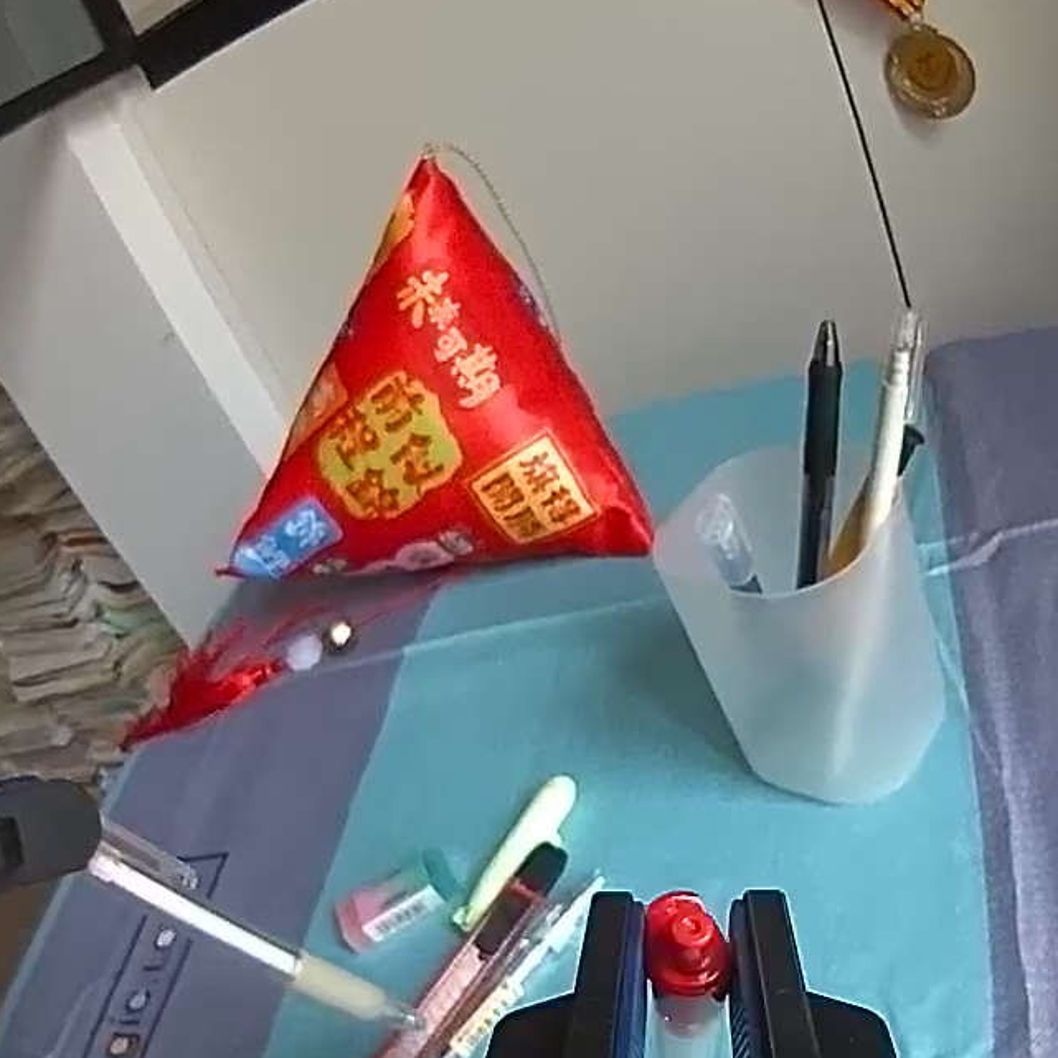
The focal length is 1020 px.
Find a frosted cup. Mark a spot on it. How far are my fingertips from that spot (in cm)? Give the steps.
Where the fingertips would meet: pixel (690, 937), depth ≈ 12.9 cm
Frosted cup: pixel (824, 680), depth ≈ 29.2 cm
Forward = object depth − fingertip depth = 29.2 − 12.9 = 16.3 cm
Right of the fingertips ≈ 4.0 cm
Down from the fingertips ≈ -3.0 cm
Total distance = √(forward² + right² + down²) = √(16.3² + 4.0² + (-3.0)²) = 17.0 cm
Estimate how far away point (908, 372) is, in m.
0.252
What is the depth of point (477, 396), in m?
0.434
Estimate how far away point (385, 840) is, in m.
0.390
